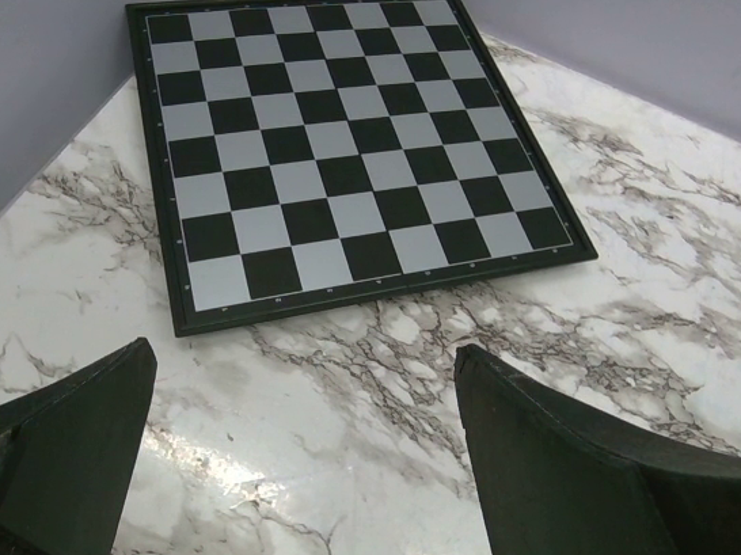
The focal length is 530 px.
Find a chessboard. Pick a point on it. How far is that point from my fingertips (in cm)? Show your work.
Where the fingertips would meet: pixel (302, 358), depth: about 14.9 cm
Chessboard: pixel (346, 156), depth: about 41.4 cm
Forward = object depth - fingertip depth = 41.4 - 14.9 = 26.5 cm
Right of the fingertips: about 2.3 cm
Down from the fingertips: about -12.3 cm
Total distance = sqrt(forward^2 + right^2 + down^2) = sqrt(26.5^2 + 2.3^2 + (-12.3)^2) = 29.3 cm
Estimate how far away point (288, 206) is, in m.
0.385
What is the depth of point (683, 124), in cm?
52.0
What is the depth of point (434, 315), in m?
0.387
